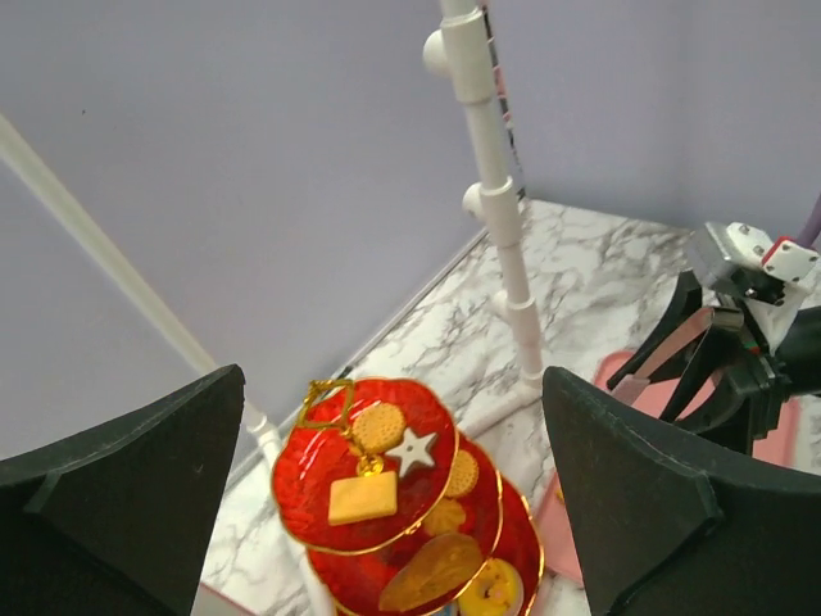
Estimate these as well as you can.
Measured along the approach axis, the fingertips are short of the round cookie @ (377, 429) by 123 mm.
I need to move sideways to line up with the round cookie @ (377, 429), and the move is 25 mm to the left.
